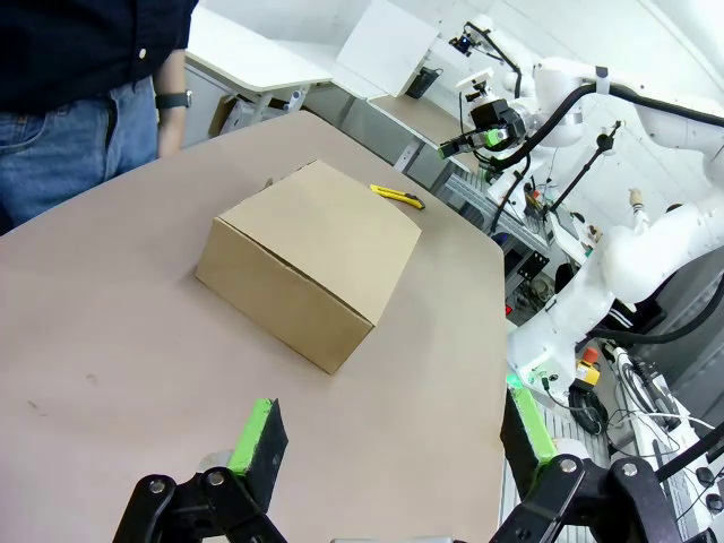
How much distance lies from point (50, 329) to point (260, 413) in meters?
0.282

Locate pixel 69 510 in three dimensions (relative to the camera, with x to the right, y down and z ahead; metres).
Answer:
(-0.200, 0.160, 0.196)

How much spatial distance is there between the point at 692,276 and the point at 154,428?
4.220 metres

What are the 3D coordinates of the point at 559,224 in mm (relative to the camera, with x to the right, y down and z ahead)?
(1061, -286, 2025)

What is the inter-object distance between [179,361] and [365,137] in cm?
298.4

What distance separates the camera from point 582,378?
0.896 metres

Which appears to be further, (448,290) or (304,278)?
(448,290)

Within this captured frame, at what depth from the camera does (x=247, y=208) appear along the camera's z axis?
39.2cm

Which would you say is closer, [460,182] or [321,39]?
[460,182]

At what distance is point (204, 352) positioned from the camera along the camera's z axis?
35.5cm

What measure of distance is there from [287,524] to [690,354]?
394.7cm

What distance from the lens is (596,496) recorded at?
8.1cm

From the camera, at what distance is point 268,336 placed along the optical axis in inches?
16.19

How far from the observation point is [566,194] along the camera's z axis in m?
2.066

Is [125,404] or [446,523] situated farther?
[446,523]

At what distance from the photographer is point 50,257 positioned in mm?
319

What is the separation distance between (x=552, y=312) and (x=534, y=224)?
3.830ft

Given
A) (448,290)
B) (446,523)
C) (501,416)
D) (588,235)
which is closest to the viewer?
(446,523)

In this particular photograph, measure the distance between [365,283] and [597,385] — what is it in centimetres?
89.3

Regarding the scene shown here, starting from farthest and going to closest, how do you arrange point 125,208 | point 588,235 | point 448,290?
1. point 588,235
2. point 448,290
3. point 125,208

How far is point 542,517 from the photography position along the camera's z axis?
7.1 cm

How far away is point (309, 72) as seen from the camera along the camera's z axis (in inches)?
49.01

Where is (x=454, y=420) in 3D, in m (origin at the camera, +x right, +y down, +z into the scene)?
(0.110, 0.170, 0.462)
